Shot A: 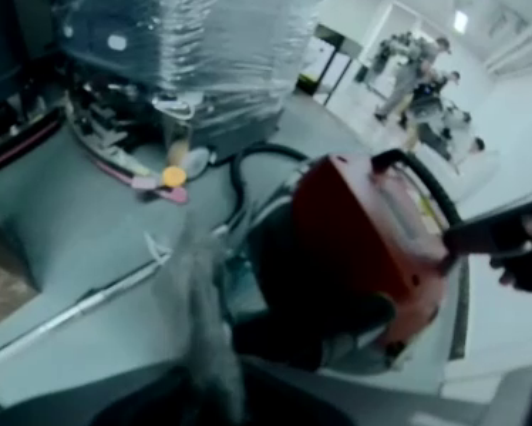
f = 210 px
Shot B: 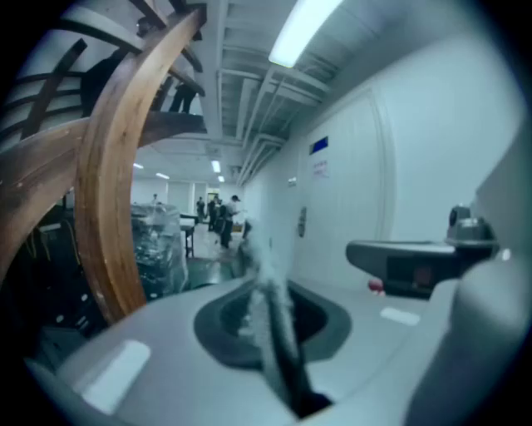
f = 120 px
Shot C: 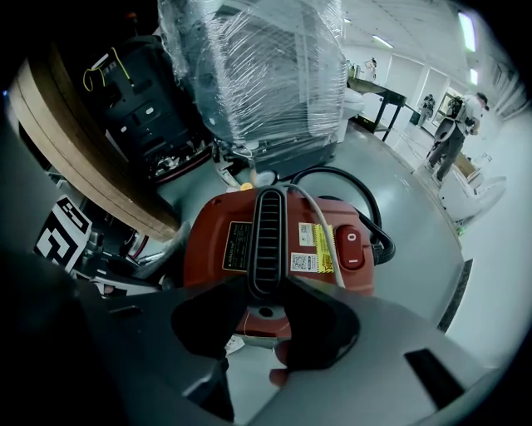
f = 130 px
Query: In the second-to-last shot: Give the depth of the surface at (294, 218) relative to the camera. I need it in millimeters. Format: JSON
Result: {"answer_mm": 1574}
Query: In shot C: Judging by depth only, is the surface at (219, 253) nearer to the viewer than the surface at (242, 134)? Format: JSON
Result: {"answer": true}
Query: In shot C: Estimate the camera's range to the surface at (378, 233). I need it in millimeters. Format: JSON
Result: {"answer_mm": 412}
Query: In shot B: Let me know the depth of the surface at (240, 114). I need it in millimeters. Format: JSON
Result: {"answer_mm": 1356}
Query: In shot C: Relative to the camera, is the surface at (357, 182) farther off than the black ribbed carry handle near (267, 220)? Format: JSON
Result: {"answer": true}
